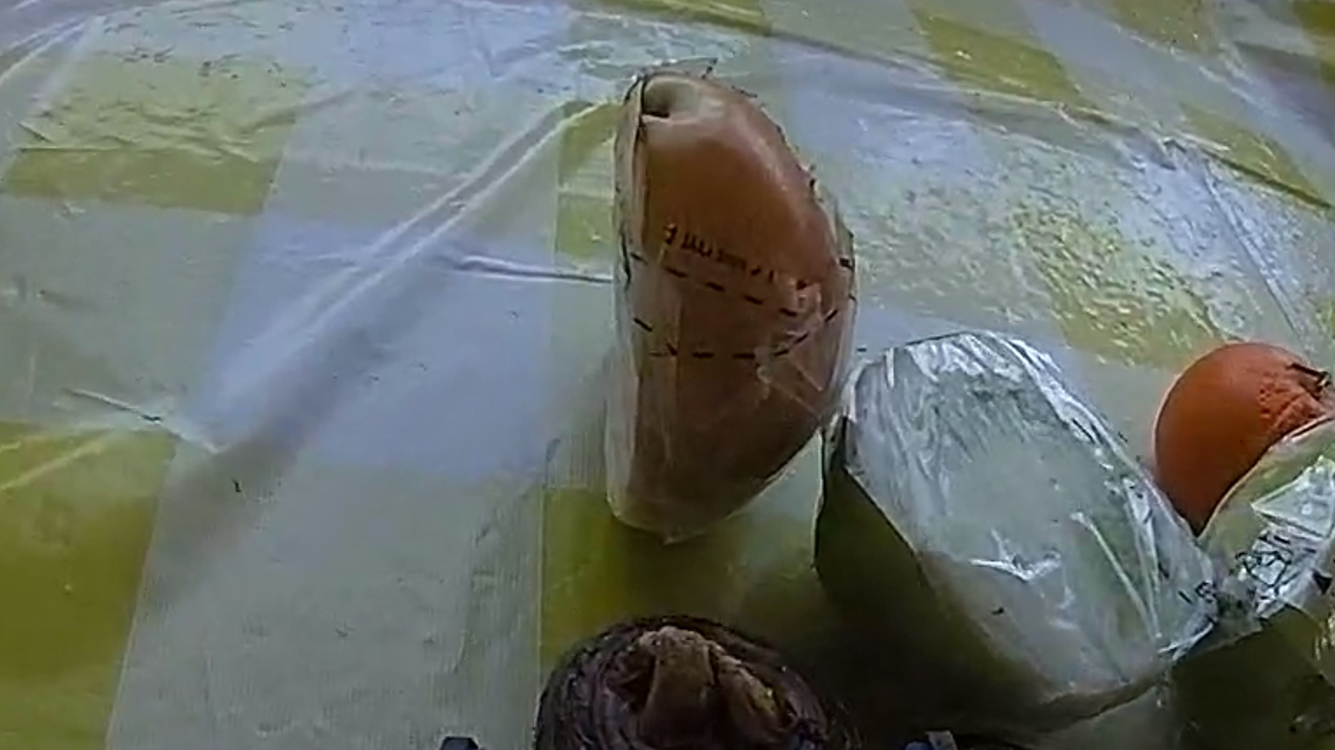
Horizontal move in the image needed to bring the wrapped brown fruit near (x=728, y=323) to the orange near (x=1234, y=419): right.
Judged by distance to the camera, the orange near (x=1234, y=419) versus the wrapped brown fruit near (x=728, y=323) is farther.
